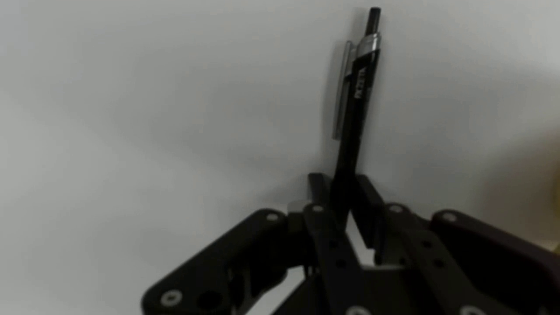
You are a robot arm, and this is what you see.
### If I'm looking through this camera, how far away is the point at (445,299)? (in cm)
7.4 cm

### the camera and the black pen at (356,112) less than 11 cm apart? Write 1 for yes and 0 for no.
0

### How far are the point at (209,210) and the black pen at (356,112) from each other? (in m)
0.100 m

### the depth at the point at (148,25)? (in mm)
151 mm

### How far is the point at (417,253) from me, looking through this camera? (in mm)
94 mm

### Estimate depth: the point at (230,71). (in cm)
15.8 cm

